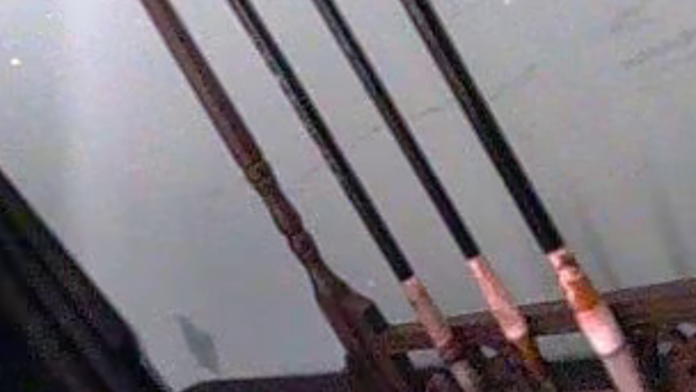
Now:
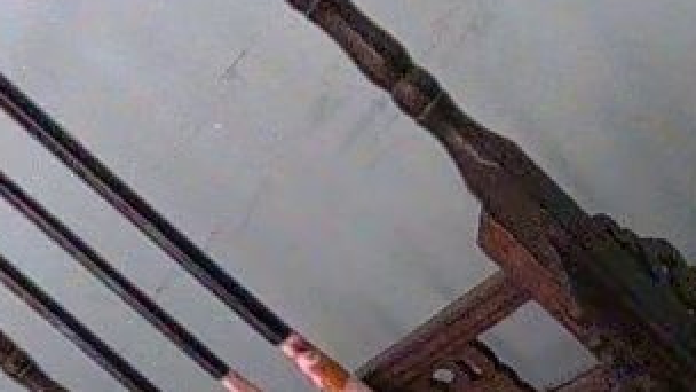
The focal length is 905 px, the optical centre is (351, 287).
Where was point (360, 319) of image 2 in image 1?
[567, 223]
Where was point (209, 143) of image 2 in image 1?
[492, 13]
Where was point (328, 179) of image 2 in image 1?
[598, 88]
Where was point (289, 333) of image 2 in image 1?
[560, 245]
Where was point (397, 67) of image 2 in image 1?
out of view
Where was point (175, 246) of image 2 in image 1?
[488, 134]
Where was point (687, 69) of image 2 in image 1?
out of view
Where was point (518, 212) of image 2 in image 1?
out of view
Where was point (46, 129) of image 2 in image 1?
out of view
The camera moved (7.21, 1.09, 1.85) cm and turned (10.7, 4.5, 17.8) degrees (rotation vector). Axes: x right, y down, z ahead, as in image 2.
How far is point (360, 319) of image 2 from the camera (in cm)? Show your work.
Same point in image 1: (567, 223)
Lens distortion: small
Without the rotation = (567, 223) rotated by (-10.7, -4.5, -17.8) degrees = (490, 338)
Parallax in x = 490 - 360 = 130 px
Pixels from centre = 490 - 351 = 139 px
Depth = (focal length × move right - pixels from centre × move ahead) / parallax = (905 × 7.21 - 139 × 1.85) / 130 = (6525.05 - 257.15) / 130 = 6267.9 / 130 = 48.2 cm
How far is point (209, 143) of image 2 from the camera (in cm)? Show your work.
Same point in image 1: (492, 13)
Lens distortion: small
Without the rotation = (492, 13) rotated by (-10.7, -4.5, -17.8) degrees = (356, 171)
Parallax in x = 356 - 209 = 147 px
Pixels from centre = 356 - 351 = 5 px
Depth = (focal length × move right - pixels from centre × move ahead) / parallax = (905 × 7.21 - 5 × 1.85) / 147 = (6525.05 - 9.25) / 147 = 6515.8 / 147 = 44.3 cm
